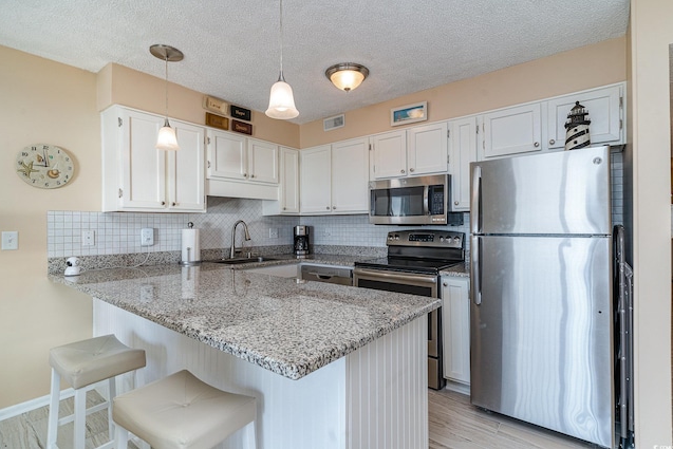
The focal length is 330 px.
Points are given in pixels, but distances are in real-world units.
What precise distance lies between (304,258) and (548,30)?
2580 millimetres

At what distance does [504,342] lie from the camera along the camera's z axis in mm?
2065

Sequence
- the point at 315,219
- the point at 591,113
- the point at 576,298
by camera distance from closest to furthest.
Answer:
the point at 576,298 → the point at 591,113 → the point at 315,219

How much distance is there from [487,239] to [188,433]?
1.88m

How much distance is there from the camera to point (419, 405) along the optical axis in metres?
1.37

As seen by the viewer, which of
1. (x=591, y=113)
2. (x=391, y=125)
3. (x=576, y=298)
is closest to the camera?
(x=576, y=298)

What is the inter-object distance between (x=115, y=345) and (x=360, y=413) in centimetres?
135

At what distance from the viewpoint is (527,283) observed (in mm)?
1979

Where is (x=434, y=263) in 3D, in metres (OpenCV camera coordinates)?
(0.81, 0.32, 2.76)

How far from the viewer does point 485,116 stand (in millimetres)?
2584

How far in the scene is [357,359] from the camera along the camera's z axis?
1.01 m

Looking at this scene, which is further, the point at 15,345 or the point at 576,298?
the point at 15,345

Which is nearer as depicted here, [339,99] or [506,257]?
[506,257]

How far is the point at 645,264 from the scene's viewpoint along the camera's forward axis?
165 cm

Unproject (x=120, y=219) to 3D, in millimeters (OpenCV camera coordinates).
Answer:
(-1690, -42, 2626)

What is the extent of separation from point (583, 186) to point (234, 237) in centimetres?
282

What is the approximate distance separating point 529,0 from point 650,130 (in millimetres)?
898

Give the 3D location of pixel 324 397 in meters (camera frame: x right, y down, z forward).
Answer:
(-0.04, 0.52, 1.01)

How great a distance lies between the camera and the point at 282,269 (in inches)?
125

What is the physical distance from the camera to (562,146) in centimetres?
227

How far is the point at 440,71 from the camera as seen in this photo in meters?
2.54

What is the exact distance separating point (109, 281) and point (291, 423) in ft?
4.76

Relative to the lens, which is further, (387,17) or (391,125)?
(391,125)
